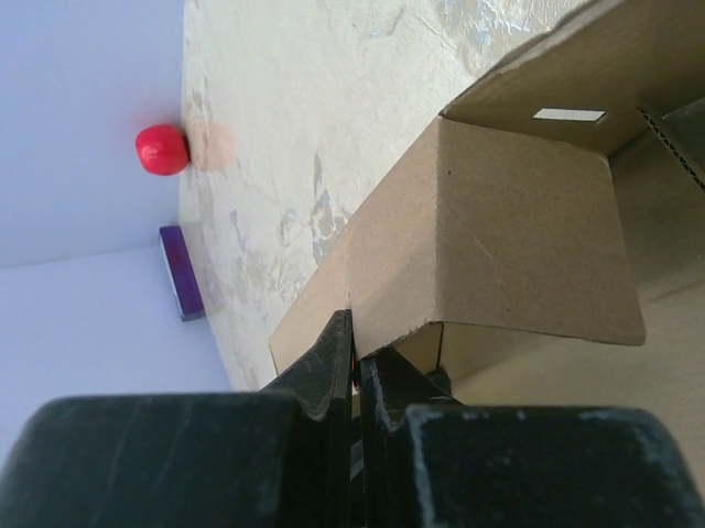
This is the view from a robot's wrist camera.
closest to lens, the point at [666, 263] or the side wall at [485, 231]	The side wall at [485, 231]
the point at [122, 250] distance from lens	34.7 in
deeper of the point at [453, 333] and the point at [54, 101]	The point at [54, 101]
direct distance the side wall at [485, 231]–the point at [432, 110]	5.7 in
the point at [442, 337] depth (from camera)	9.9 in
direct distance the point at [453, 333]–the point at [442, 337]	0.4 in
the point at [74, 337] range from camera	30.1 in
sensor-to-point at [432, 110] distance	8.7 in
